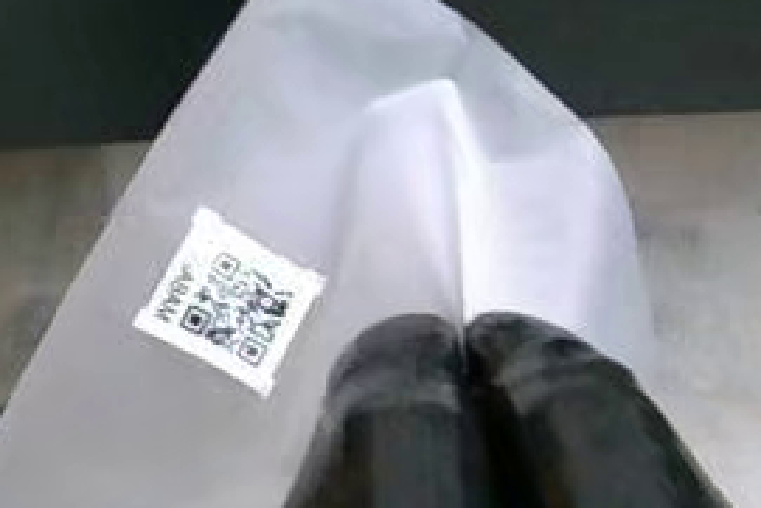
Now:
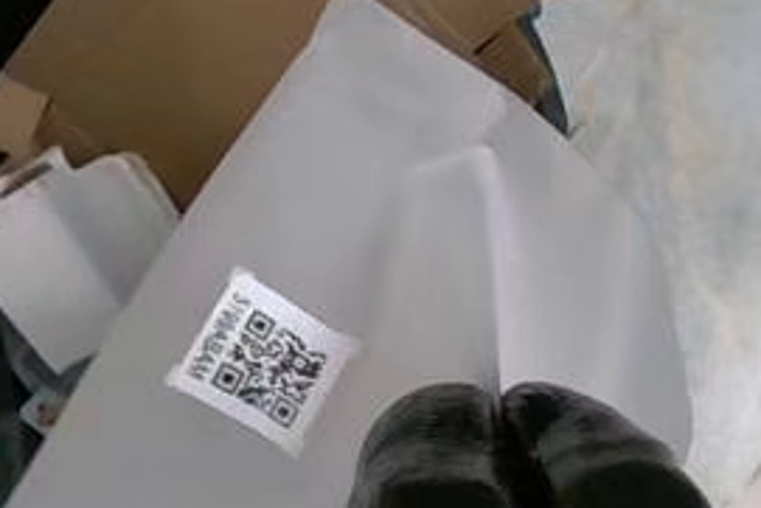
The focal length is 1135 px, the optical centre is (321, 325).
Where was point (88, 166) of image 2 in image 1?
out of view
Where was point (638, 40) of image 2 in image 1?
hidden
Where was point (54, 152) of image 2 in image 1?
out of view
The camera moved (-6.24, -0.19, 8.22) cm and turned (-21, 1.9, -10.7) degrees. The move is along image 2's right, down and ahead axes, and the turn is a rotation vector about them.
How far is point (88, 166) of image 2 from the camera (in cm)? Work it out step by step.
Same point in image 1: out of view, so can't triangulate
Depth by eye ≈ 52.3 cm
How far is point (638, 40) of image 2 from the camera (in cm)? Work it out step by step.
Same point in image 1: hidden, so can't triangulate
Depth by eye ≈ 73.0 cm
